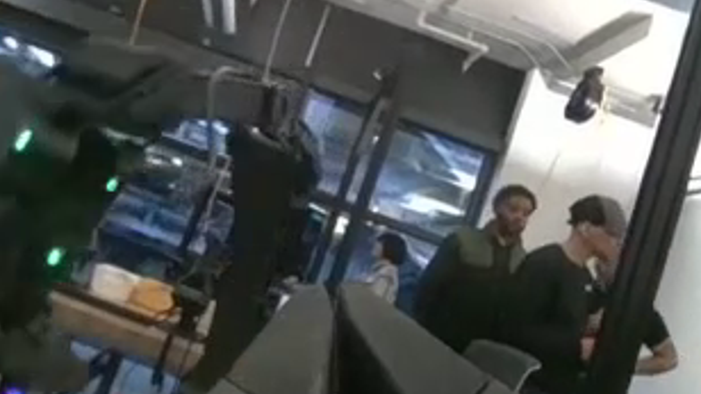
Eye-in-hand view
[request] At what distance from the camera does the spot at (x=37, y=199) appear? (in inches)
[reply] Approximately 16.7 in.
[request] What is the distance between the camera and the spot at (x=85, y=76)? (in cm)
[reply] Approximately 47.2 cm.
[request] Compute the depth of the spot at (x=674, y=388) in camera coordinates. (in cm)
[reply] Approximately 356.8 cm.
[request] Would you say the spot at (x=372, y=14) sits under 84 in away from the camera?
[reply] No.
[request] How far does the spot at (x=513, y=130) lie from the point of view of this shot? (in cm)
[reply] Approximately 429.7 cm.
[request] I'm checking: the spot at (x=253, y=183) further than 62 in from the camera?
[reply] No.
